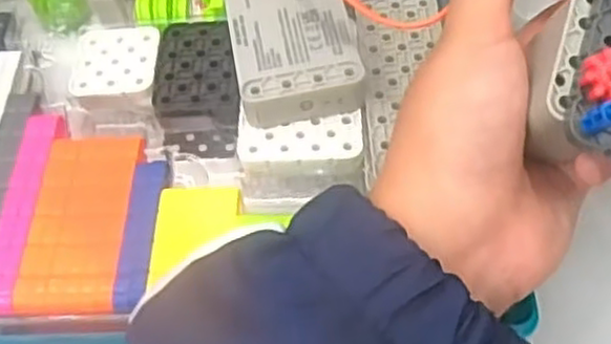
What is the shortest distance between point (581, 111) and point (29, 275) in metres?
0.198

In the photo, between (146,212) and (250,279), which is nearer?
(250,279)

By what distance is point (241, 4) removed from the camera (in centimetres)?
31.6

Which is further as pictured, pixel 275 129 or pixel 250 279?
pixel 275 129

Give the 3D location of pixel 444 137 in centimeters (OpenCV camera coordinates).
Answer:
(4.1, -1.0, 22.2)

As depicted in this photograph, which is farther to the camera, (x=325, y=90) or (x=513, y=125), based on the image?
(x=325, y=90)

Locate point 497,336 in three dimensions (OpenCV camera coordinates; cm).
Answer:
(5.3, 4.6, 21.3)

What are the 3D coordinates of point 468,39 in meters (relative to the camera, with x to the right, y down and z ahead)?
(0.051, -0.042, 0.231)

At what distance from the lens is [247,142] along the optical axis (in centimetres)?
30.2

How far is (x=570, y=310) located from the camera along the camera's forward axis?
0.306 meters

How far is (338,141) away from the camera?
301mm

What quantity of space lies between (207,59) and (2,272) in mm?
120

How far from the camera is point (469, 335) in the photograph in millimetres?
207

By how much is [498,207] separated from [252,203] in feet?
0.348

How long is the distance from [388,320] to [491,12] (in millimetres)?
101

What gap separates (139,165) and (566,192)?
0.162m

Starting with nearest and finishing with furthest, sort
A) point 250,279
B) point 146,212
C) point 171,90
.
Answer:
point 250,279 → point 146,212 → point 171,90

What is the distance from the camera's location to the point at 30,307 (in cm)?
27.1

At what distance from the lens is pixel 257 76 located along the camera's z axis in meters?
0.297

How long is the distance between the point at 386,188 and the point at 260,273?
1.79 inches

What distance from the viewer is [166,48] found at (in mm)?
332

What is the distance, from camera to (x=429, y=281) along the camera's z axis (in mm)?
208

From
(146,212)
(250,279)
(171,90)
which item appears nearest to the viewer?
(250,279)
